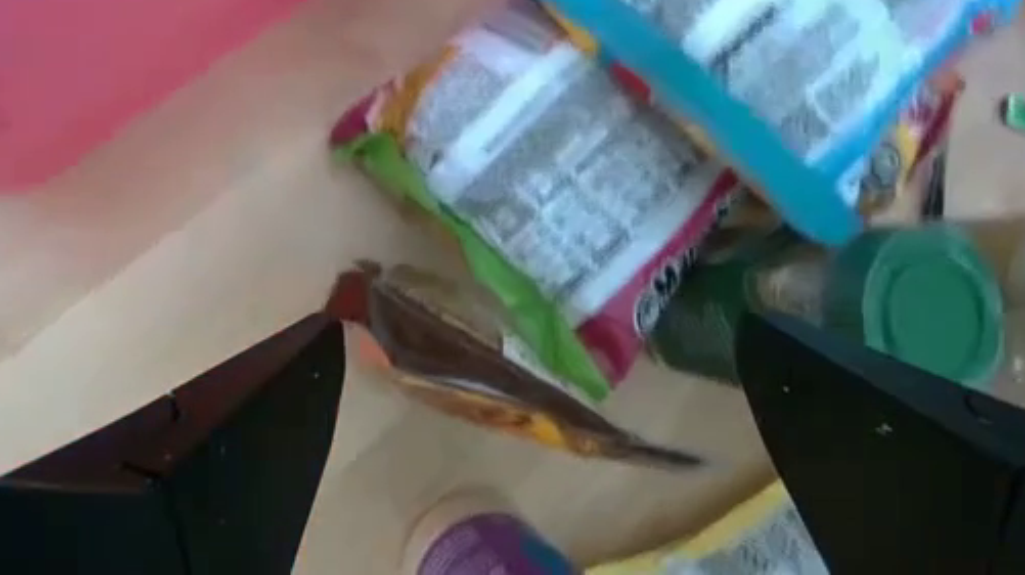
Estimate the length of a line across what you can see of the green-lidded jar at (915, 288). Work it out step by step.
True size ≈ 4.3 cm
Edges: (836, 259), (1001, 321)
Size in the image = sqrt((1001 - 836)^2 + (321 - 259)^2) = 176 px
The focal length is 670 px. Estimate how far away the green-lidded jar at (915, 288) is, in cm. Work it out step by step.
Depth = focal length * true size / size in the image = 670 * 4.3 / 176 = 16.4 cm
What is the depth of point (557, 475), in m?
0.23
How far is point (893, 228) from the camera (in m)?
0.16
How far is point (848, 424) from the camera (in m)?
0.08
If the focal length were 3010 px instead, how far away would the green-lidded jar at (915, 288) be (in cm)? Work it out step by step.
Depth = focal length * true size / size in the image = 3010 * 4.3 / 176 = 73.5 cm
